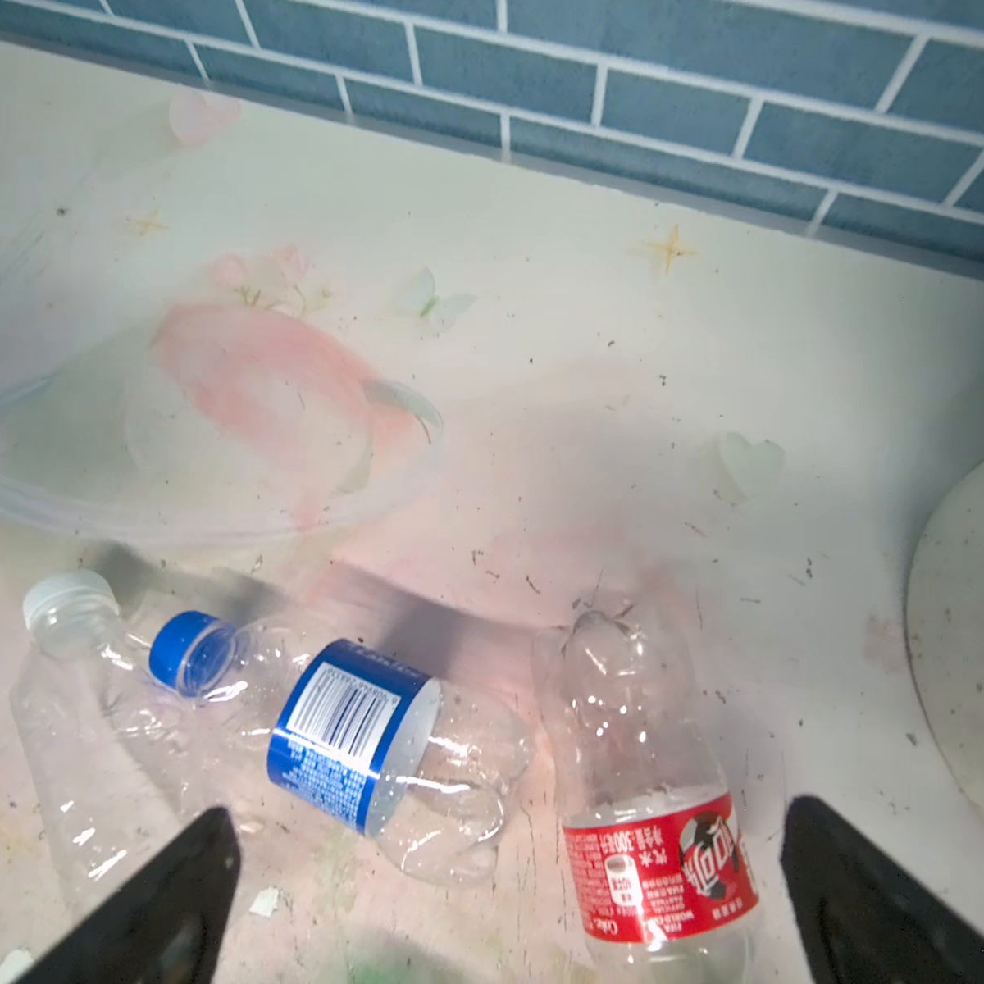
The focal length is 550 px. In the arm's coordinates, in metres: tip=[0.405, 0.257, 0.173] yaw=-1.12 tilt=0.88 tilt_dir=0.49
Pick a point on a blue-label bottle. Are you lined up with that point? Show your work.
Blue-label bottle: at (361, 740)
Spot straight below the gripper: (515, 798)
Error right in the picture ≈ -0.052 m
Error up in the picture ≈ 0.019 m
Picture right, in the arm's axes = (cos(yaw), sin(yaw)) = (cos(-1.12), sin(-1.12)) = (0.436, -0.900)
Picture up, in the arm's axes = (-sin(yaw), cos(yaw)) = (0.900, 0.436)
Move = error right × picture right + error up × picture up = -0.052 × (0.436, -0.900) + 0.019 × (0.900, 0.436) = (-0.006, 0.055) m
Goal = tip + move = (0.405, 0.257) + (-0.006, 0.055) = (0.399, 0.312) m
Distance to move = √((-0.006)² + 0.055²) = 0.055 m
Lined up (within 0.02 m)? 0.055 ≥ 0.02, so no
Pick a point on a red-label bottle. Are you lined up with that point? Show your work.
Red-label bottle: at (656, 858)
Spot straight below the gripper: (515, 798)
Error right in the picture ≈ 0.045 m
Error up in the picture ≈ -0.014 m
Picture right, in the arm's axes = (cos(yaw), sin(yaw)) = (cos(-1.12), sin(-1.12)) = (0.436, -0.900)
Picture up, in the arm's axes = (-sin(yaw), cos(yaw)) = (0.900, 0.436)
Move = error right × picture right + error up × picture up = 0.045 × (0.436, -0.900) + (-0.014) × (0.900, 0.436) = (0.007, -0.047) m
Goal = tip + move = (0.405, 0.257) + (0.007, -0.047) = (0.412, 0.210) m
Distance to move = √(0.007² + (-0.047)²) = 0.048 m
Lined up (within 0.02 m)? 0.048 ≥ 0.02, so no
